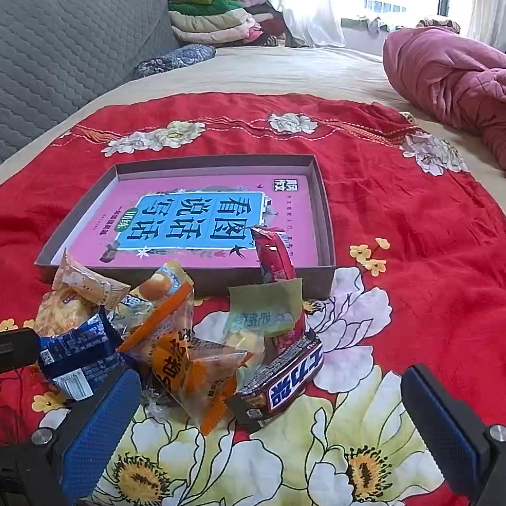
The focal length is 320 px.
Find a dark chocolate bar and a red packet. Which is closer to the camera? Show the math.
Dark chocolate bar: pixel (281, 381), depth: about 18.9 cm
Red packet: pixel (273, 258), depth: about 22.8 cm
Comparison: 18.9 < 22.8
Closer: dark chocolate bar
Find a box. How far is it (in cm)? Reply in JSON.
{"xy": [208, 283], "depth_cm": 26.5}
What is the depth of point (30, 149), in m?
0.58
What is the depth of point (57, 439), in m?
0.06
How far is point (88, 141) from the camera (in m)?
0.55
